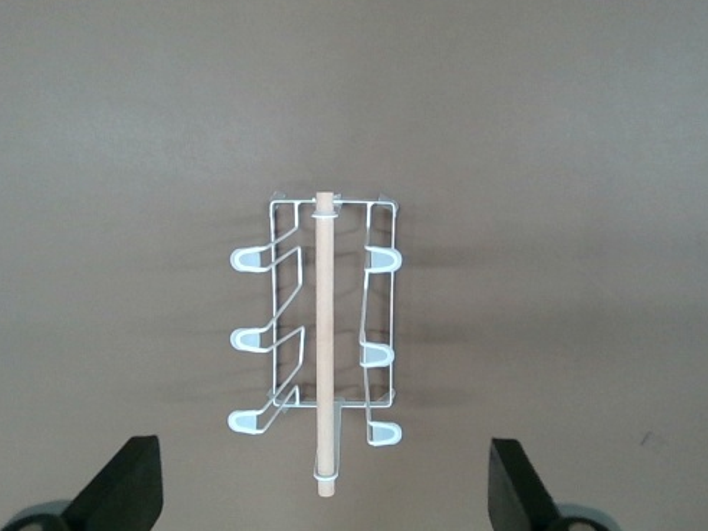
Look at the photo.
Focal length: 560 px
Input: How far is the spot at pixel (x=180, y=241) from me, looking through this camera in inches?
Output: 23.9 inches
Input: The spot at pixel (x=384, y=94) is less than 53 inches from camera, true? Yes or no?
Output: yes
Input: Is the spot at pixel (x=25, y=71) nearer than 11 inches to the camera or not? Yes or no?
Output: no
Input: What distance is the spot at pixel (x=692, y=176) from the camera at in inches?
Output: 23.3 inches
